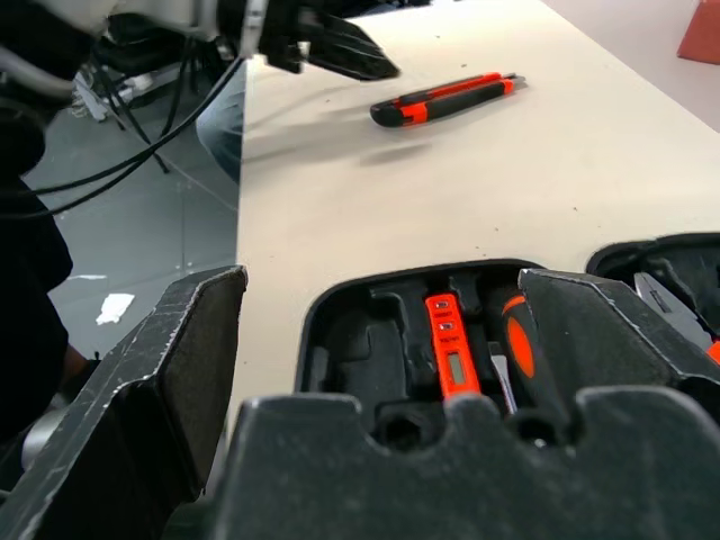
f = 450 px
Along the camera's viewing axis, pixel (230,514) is 40 mm out.
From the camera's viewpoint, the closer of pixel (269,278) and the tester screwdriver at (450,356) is the tester screwdriver at (450,356).
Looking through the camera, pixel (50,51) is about 308 mm away.
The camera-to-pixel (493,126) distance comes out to 385 mm.
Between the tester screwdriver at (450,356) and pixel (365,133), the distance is 247 mm.
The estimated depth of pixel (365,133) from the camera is 399 mm.
